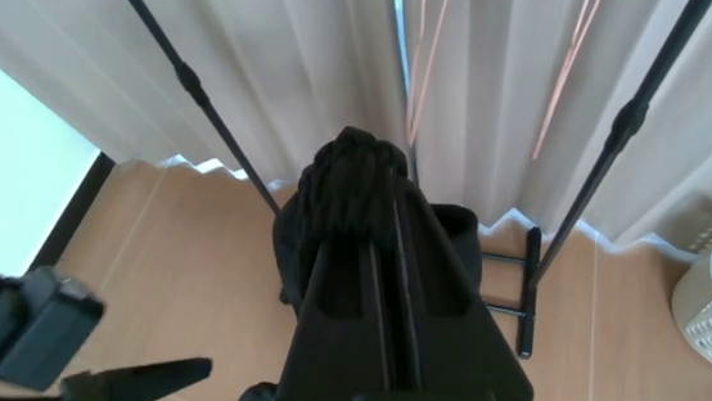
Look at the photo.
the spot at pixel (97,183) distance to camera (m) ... 1.840
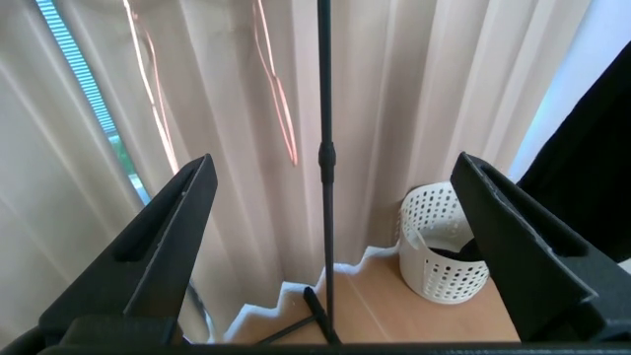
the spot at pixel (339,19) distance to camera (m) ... 0.736
